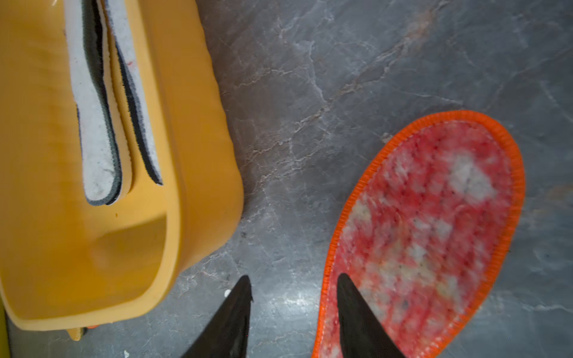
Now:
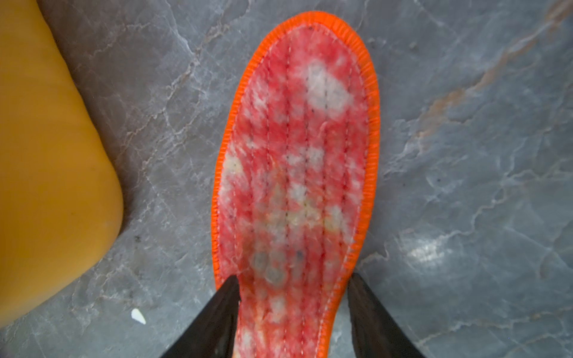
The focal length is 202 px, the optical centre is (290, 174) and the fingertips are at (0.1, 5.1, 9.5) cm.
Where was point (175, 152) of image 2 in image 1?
[292, 174]
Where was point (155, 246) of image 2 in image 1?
[258, 244]
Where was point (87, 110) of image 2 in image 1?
[227, 127]
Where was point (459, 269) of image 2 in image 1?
[554, 341]
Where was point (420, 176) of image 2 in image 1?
[528, 248]
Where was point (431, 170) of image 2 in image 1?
[541, 245]
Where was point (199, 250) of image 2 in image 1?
[297, 258]
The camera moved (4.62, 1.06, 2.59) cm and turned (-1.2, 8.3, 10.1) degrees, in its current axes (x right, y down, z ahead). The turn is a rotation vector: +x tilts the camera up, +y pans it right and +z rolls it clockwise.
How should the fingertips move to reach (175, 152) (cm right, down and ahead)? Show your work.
In image 1: (292, 174)
Lens distortion: small
Without the rotation = (292, 174) rotated by (1.2, -8.3, -10.1) degrees = (262, 172)
Shift in x = 262 - 175 = 87 px
Pixels from centre = 262 - 290 = -28 px
Depth = (focal length * move right - pixels from centre * move ahead) / shift = (202 * 4.62 - (-28) * 2.59) / 87 = (933.24 - (-72.52)) / 87 = 1005.76 / 87 = 11.6 cm
Right of the camera = (x - centre x) * depth / focal length = (175 - 290) * 11.6 / 202 = -6.6 cm
Down from the camera = (y - centre y) * depth / focal length = (152 - 174) * 11.6 / 202 = -1.3 cm
From the fingertips = (right, down, depth) - fingertips = (-6.6, -1.3, 11.6) - (0.1, 5.1, 9.5) = (-6.7, -6.4, 2.1) cm
Between the fingers? no
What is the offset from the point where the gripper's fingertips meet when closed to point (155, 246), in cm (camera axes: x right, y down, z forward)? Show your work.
In image 1: (258, 244)
Lens distortion: small
Without the rotation = (258, 244) rotated by (1.2, -8.3, -10.1) degrees = (241, 249)
Shift in x = 241 - 155 = 86 px
Pixels from centre = 241 - 290 = -49 px
Depth = (focal length * move right - pixels from centre * move ahead) / shift = (202 * 4.62 - (-49) * 2.59) / 86 = (933.24 - (-126.91)) / 86 = 1060.15 / 86 = 12.3 cm
Right of the camera ≈ -8.2 cm
Down from the camera ≈ 4.1 cm
From the fingertips = (right, down, depth) - fingertips = (-8.2, 4.1, 12.3) - (0.1, 5.1, 9.5) = (-8.3, -1.0, 2.8) cm
Between the fingers? no
